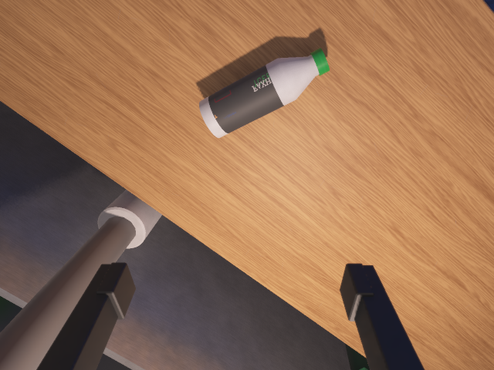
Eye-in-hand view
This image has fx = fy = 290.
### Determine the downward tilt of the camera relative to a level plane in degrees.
64°

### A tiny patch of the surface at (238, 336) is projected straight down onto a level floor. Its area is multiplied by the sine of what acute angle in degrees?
0°

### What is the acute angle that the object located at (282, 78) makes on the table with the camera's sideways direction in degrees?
28°

